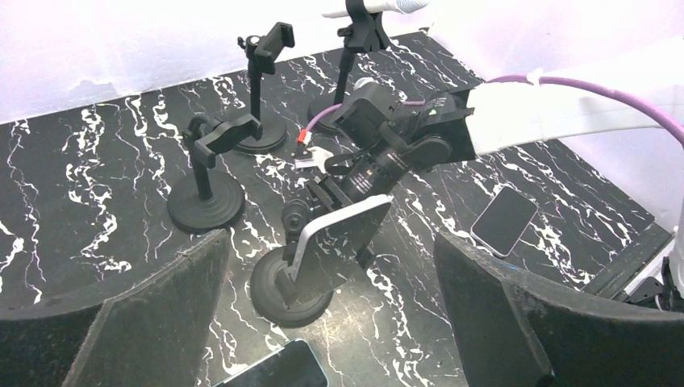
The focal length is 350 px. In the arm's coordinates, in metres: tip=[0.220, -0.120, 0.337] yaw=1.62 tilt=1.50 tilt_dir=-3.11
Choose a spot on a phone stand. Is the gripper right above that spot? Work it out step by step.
Phone stand: at (205, 201)
Spot straight below the gripper: (280, 371)
Offset right in the image ≈ -0.131 m
Offset up in the image ≈ 0.222 m
Image right, in the arm's axes = (cos(yaw), sin(yaw)) = (cos(1.62), sin(1.62)) = (-0.049, 0.999)
Image up, in the arm's axes = (-sin(yaw), cos(yaw)) = (-0.999, -0.049)
Move = offset right * image right + offset up * image up = -0.131 * (-0.049, 0.999) + 0.222 * (-0.999, -0.049) = (-0.215, -0.142) m
Target = tip + move = (0.220, -0.120) + (-0.215, -0.142) = (0.005, -0.262) m
Distance to move = sqrt((-0.215)^2 + (-0.142)^2) = 0.258 m
Lined up (within 0.02 m)? 0.258 >= 0.02, so no
